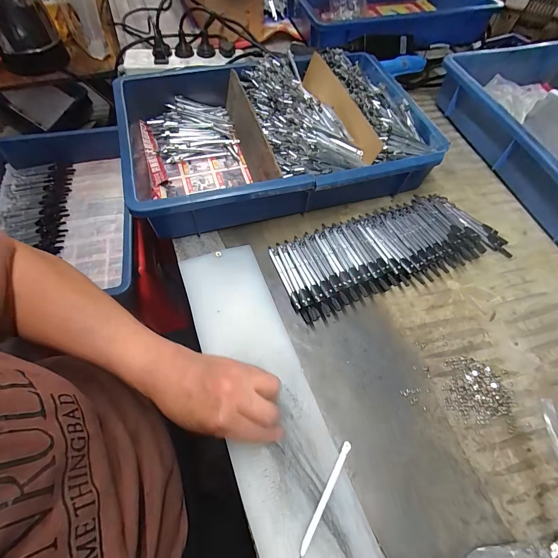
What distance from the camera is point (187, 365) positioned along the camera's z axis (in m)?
0.264

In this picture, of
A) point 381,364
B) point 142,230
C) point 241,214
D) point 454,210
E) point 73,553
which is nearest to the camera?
point 73,553

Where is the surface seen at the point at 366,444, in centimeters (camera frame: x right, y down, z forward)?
(8.4, 15.9, 29.1)

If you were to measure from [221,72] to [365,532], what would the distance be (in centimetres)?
60.3

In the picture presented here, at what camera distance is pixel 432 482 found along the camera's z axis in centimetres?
27.9

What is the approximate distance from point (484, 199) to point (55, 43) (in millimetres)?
939

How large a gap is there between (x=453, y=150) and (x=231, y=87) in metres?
0.384

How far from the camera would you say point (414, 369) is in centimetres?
33.3

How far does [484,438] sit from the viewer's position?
301 mm

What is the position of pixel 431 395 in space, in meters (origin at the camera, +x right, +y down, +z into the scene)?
(0.161, 0.123, 0.320)

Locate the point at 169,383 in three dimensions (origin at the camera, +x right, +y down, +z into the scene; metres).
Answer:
(-0.092, 0.088, 0.255)

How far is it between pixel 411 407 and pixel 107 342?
0.301m

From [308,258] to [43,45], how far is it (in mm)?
815

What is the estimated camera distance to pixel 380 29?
55.7 centimetres

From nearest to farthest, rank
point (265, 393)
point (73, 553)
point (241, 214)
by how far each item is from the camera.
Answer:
point (73, 553) → point (265, 393) → point (241, 214)

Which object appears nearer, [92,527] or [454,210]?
[92,527]

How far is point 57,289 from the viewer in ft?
0.883

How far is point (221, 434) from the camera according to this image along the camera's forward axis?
9.21 inches

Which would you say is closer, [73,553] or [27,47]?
[73,553]

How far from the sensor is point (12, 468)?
0.170 m

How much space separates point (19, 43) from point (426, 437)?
41.19 inches

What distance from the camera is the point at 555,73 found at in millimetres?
564
